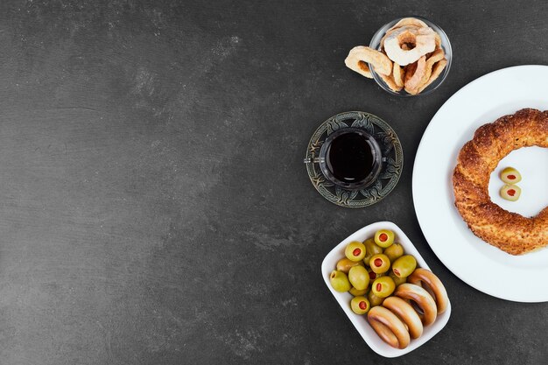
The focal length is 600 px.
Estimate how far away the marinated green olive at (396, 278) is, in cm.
63.8
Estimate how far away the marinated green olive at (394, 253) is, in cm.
64.0
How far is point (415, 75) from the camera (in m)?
0.648
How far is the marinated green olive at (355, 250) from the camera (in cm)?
63.4
